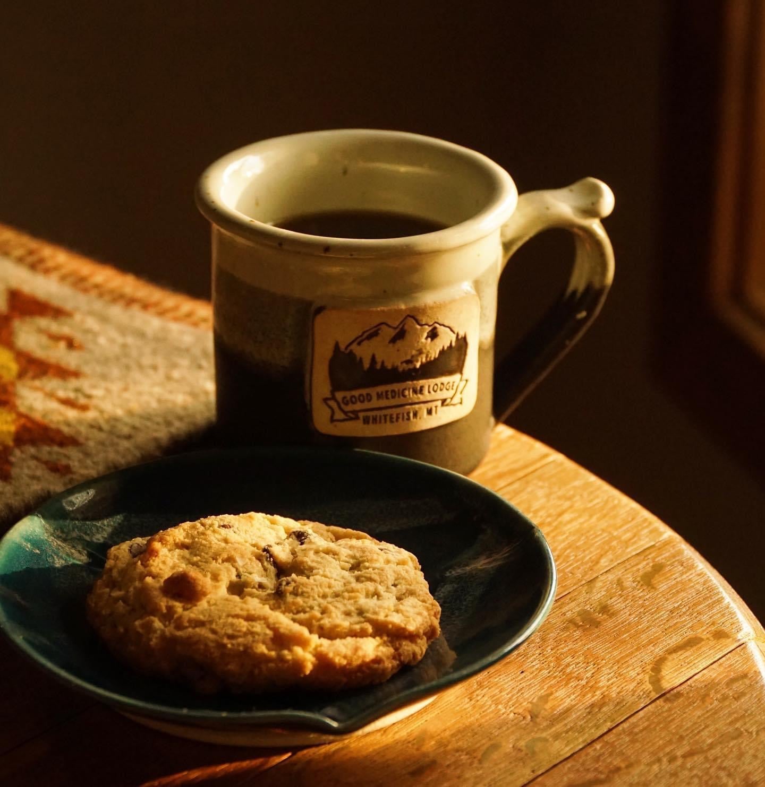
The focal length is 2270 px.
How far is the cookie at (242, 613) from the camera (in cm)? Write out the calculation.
Edges: (86, 608), (433, 595)
Actual span ≈ 8.7 cm
Span in the image = √((433 - 86)² + (608 - 595)²) = 347 px
Depth = focal length · actual span / span in the image = 2270 · 8.7 / 347 = 56.9 cm
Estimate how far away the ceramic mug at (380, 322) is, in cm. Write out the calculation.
Edges: (212, 280), (613, 280)
Actual span ≈ 11.3 cm
Span in the image = 613 - 212 = 401 px
Depth = focal length · actual span / span in the image = 2270 · 11.3 / 401 = 64.0 cm
